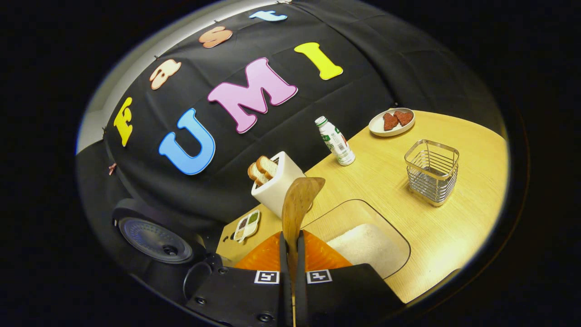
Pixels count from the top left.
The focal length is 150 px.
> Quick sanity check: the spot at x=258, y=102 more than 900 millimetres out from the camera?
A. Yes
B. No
B
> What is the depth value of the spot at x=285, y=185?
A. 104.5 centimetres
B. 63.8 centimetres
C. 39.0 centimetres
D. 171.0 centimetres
C
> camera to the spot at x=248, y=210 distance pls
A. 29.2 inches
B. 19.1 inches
A
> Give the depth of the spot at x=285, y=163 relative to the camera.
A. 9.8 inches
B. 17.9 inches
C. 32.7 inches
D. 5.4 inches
B
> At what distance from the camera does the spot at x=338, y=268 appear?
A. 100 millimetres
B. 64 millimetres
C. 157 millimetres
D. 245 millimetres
B
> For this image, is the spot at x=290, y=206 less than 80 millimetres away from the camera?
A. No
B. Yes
A
